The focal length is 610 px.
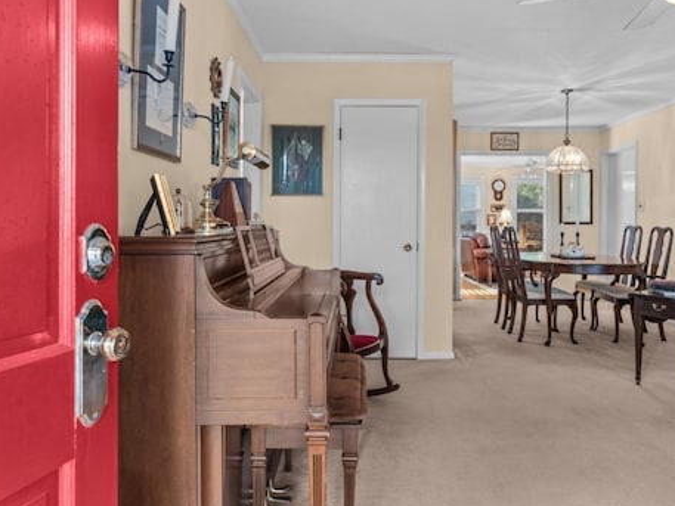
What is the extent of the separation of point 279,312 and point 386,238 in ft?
10.0

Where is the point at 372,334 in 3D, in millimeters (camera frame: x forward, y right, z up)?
(4981, 294, -671)

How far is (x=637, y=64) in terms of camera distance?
523 cm

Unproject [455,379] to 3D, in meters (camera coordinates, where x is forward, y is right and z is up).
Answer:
(4.26, 0.84, -0.90)

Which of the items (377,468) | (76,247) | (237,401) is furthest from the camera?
(377,468)

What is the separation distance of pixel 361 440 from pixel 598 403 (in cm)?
159

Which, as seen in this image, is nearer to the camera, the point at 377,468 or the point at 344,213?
the point at 377,468

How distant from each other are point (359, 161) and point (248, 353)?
3.70m

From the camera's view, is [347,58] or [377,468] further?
[347,58]

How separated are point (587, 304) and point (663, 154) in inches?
81.3

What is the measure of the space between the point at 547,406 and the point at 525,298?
2036 millimetres

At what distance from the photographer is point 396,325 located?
4961 mm

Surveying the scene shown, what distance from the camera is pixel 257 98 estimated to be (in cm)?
473

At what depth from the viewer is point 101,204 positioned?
2.80 ft

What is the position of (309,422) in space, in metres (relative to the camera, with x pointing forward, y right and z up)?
(1.47, -0.07, -0.41)

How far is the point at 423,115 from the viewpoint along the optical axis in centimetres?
494

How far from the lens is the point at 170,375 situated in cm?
144

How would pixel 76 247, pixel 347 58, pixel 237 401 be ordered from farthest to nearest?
1. pixel 347 58
2. pixel 237 401
3. pixel 76 247

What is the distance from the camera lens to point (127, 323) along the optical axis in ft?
4.71

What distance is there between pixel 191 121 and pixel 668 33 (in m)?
3.59

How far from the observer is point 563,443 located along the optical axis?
2941mm

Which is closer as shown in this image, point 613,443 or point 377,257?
point 613,443

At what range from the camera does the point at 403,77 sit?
4.95 meters
